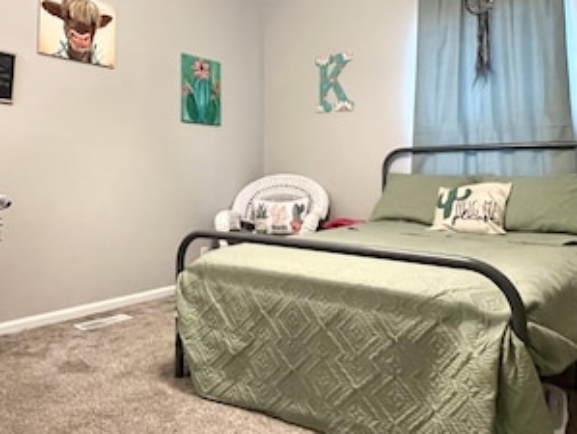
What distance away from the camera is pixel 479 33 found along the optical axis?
3.23m

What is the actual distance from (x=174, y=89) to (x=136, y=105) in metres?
0.38

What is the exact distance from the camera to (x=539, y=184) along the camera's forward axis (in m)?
2.87

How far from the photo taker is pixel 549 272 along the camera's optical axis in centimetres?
179

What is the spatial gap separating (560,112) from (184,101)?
2538 mm

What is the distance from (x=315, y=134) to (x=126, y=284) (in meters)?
1.92

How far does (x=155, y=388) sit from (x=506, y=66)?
2803 mm

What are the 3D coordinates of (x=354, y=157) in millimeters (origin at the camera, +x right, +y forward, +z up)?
(504, 3923, 494)

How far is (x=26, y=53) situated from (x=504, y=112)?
2.97 meters

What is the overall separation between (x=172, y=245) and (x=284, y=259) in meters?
1.96

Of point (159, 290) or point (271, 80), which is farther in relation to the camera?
point (271, 80)

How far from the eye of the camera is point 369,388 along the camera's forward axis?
1636 millimetres

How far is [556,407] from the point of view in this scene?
1815 mm

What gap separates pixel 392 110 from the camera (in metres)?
3.71

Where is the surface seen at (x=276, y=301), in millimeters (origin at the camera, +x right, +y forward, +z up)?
(-51, 1815, -298)

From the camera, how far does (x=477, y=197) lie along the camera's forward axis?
2.90m

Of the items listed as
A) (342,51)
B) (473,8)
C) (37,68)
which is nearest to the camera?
(37,68)

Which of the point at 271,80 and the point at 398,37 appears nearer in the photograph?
the point at 398,37

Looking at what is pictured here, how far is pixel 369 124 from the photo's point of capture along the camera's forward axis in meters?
3.82

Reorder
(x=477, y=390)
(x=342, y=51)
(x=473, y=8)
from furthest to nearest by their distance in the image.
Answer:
(x=342, y=51), (x=473, y=8), (x=477, y=390)

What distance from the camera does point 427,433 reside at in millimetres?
1514

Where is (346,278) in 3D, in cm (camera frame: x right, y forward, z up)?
(18, 168, -20)

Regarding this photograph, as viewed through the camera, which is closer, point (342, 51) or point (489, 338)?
point (489, 338)
